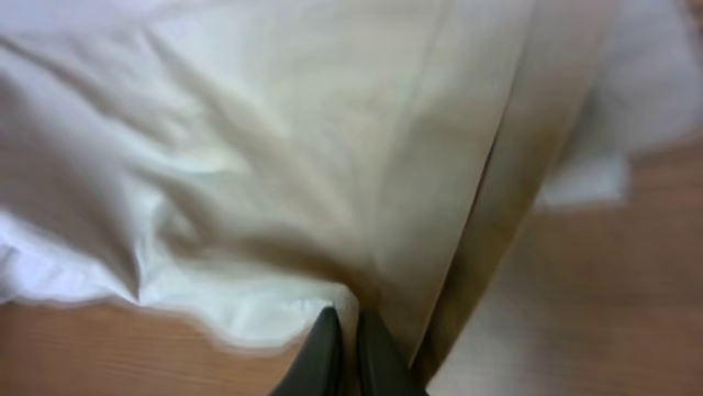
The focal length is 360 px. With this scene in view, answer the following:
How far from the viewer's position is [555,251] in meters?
0.152

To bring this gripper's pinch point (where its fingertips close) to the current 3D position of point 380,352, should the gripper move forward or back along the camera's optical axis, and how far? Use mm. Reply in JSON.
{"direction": "back", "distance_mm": 28}

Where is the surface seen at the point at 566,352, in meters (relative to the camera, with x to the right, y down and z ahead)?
(0.095, 0.068, 0.155)

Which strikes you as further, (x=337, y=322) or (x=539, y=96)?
(x=539, y=96)

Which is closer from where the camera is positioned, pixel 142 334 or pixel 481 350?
pixel 481 350

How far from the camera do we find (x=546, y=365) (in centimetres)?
15.9

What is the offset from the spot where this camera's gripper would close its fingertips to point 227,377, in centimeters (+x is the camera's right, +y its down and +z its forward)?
(-7.3, 7.6, 12.1)

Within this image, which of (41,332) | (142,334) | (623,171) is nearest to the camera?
(623,171)

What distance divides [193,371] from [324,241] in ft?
0.409

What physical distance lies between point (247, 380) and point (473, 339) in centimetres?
13.4

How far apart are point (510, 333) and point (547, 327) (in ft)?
0.053

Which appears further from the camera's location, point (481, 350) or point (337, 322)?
point (481, 350)

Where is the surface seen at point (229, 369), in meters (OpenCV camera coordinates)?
(-0.072, 0.104, 0.213)

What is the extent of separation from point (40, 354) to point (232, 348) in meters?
0.195

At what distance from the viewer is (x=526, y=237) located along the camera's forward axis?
0.513 feet

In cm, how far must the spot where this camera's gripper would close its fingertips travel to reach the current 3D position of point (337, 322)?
1.3

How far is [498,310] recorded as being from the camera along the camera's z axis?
0.538 ft

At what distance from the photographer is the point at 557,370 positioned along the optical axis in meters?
0.157

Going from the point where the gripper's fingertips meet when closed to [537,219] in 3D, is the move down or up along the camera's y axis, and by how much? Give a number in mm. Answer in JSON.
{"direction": "up", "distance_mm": 25}

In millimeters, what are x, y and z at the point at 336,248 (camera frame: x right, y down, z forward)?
(-6, 26, 180)

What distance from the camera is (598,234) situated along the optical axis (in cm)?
14.4

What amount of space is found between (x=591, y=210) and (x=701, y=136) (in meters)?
0.043

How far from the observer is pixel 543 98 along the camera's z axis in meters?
0.146

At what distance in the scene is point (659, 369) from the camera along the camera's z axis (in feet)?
0.468

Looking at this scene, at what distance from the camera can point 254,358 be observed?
0.682ft

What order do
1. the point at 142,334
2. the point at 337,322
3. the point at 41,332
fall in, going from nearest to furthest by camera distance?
the point at 337,322 < the point at 142,334 < the point at 41,332
